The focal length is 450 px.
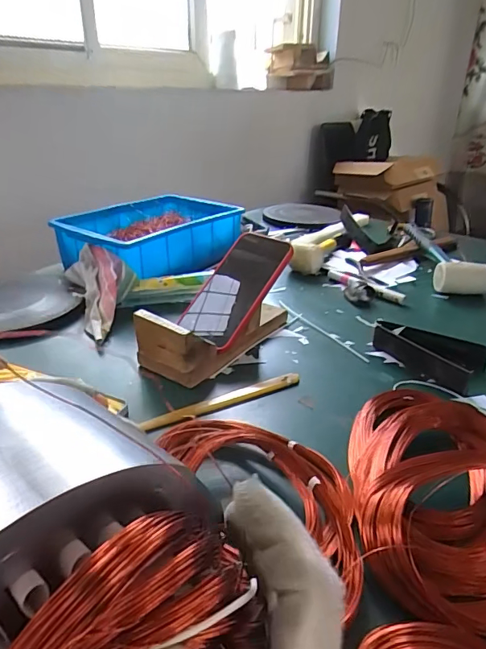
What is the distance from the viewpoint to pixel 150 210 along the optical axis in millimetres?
870

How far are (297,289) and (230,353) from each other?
0.825 feet

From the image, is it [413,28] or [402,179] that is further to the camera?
[413,28]

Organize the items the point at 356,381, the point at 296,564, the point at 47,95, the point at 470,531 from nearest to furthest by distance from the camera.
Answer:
the point at 296,564
the point at 470,531
the point at 356,381
the point at 47,95

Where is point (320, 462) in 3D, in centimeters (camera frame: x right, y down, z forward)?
(6.5, 11.6, 37.9)

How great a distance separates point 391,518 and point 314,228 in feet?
2.54

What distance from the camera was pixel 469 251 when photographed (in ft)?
3.00

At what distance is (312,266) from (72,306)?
0.39 meters

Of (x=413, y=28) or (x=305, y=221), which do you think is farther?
(x=413, y=28)

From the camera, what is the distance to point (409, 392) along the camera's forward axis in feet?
1.54

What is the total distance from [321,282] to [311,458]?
43.5 centimetres

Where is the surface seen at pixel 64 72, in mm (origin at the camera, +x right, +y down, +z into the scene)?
(-439, -619, 1134)

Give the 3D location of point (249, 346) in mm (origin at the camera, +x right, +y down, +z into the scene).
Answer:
(9, 27, 559)

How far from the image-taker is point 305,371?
0.52 metres

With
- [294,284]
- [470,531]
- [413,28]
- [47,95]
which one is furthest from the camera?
[413,28]

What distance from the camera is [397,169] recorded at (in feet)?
5.59

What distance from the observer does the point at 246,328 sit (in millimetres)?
558

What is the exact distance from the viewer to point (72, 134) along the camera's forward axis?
1.30 m

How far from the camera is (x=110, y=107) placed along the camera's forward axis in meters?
1.24

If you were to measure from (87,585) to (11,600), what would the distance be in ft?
0.08

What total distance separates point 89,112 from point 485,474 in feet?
4.16

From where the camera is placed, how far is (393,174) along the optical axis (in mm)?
1687

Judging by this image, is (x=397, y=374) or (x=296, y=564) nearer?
(x=296, y=564)
